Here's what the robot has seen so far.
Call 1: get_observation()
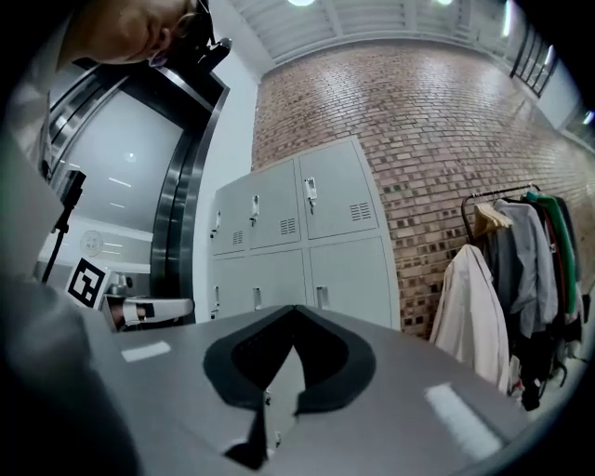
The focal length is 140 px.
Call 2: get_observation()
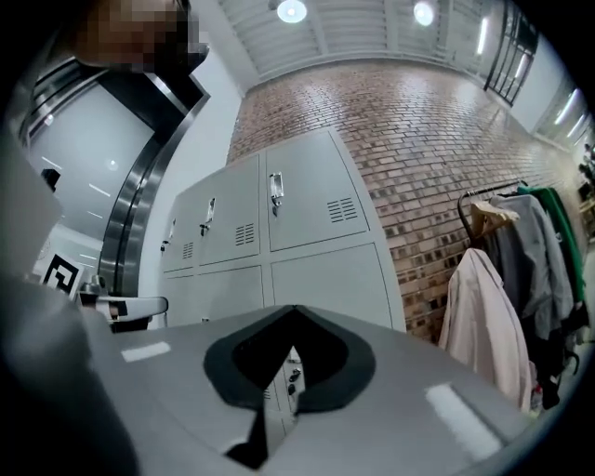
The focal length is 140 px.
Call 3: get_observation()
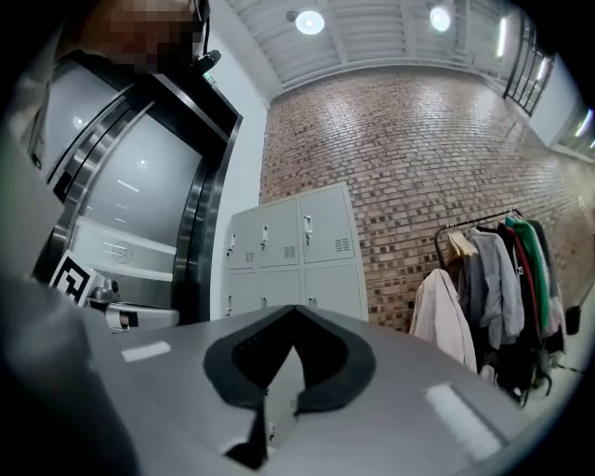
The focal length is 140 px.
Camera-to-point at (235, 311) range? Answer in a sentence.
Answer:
The point at (235, 311) is at a depth of 82.9 cm.
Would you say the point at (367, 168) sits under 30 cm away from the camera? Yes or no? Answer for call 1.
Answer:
no
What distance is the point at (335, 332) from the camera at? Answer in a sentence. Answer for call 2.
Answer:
The camera is separated from the point at (335, 332) by 6.3 cm.
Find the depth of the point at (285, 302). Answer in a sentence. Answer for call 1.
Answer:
The range from the camera to the point at (285, 302) is 56.0 cm.
